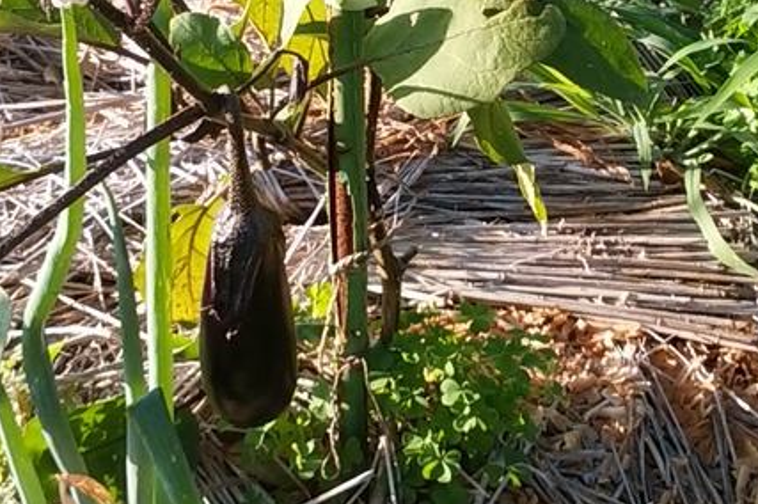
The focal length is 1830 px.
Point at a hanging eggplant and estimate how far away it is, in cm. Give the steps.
Pixel: (247, 304)
Edge pixels: (236, 118), (252, 426)
Apparent size = sqrt((252 - 236)^2 + (426 - 118)^2) = 308 px
Actual size ≈ 17.9 cm
Depth = focal length * actual size / apparent size = 1830 * 17.9 / 308 = 106.4 cm
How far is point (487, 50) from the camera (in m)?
0.984
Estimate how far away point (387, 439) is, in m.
1.312
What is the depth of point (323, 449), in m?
1.299
